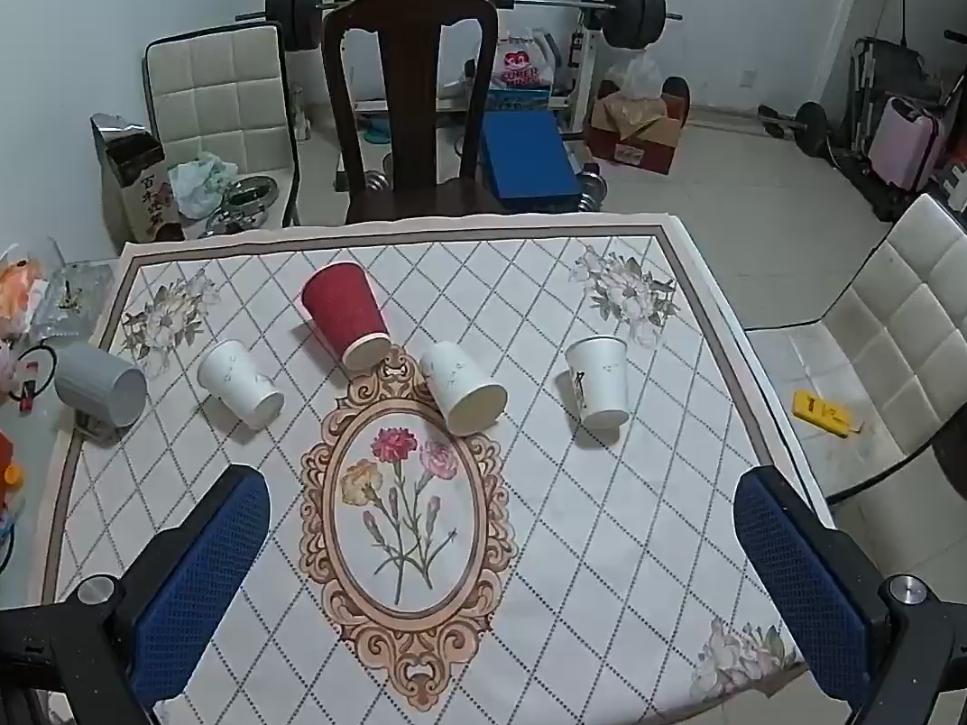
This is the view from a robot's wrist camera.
**Question:** Can the hand, opened 4 inches, get around the white paper cup located at <463, 391>?
**Answer:** yes

**Question:** Could you tell me how long the red cup located at <337, 298> is in the real world?
**Answer:** 5.2 inches

**Question:** Find the depth of the white paper cup located at <463, 391>.
**Answer:** 22.2 inches

